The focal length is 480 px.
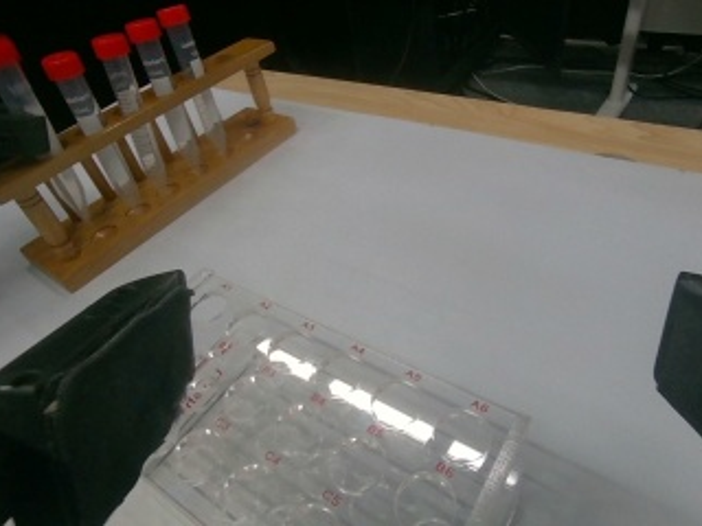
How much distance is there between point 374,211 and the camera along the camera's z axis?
352mm

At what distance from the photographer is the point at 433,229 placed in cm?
32.6

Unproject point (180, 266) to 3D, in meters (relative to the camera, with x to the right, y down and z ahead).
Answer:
(-0.120, 0.002, 0.344)

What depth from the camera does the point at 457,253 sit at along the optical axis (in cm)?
30.5

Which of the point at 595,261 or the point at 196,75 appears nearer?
the point at 595,261

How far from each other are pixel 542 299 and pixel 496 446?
0.474ft

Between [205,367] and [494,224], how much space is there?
213 mm

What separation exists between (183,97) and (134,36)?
0.160ft

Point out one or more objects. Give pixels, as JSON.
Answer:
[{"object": "clear well plate", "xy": [349, 428]}]

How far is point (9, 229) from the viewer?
0.421 m

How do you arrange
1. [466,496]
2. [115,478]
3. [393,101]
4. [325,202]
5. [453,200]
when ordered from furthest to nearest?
[393,101] → [325,202] → [453,200] → [466,496] → [115,478]

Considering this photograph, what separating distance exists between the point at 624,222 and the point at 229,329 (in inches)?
10.00

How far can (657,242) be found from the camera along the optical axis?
0.282 meters

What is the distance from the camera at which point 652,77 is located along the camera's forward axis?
161.3cm

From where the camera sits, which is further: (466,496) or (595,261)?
(595,261)

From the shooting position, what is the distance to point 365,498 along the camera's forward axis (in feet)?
0.455

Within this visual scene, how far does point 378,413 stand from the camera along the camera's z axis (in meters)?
0.158

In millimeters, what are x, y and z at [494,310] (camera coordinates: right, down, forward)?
(82, 27, 267)
